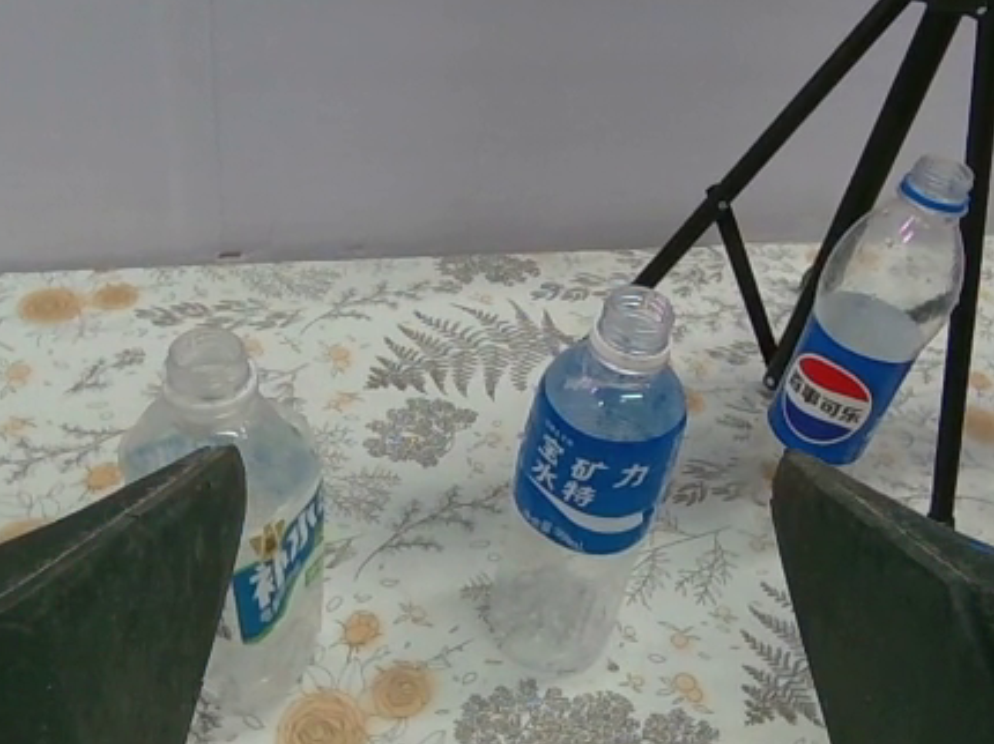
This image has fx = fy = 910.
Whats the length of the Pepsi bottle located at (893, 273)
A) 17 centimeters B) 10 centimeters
A
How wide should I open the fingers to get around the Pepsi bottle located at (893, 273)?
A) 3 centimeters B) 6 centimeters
B
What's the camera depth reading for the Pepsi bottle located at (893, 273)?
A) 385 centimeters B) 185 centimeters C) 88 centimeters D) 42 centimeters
D
